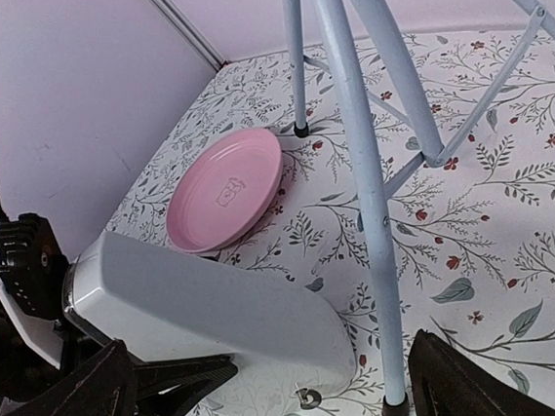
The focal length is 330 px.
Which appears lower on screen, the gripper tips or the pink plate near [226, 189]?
the gripper tips
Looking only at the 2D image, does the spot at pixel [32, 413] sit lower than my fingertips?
yes
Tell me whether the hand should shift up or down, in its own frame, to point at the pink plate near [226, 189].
down
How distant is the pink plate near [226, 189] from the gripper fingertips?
0.375 meters
